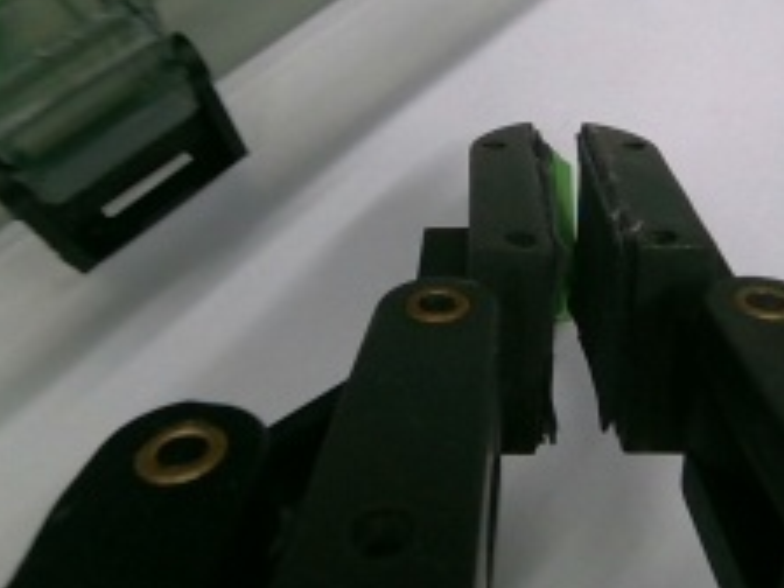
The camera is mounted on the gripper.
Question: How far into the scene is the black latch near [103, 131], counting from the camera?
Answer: approx. 0.086 m

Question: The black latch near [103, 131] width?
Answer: approx. 0.026 m

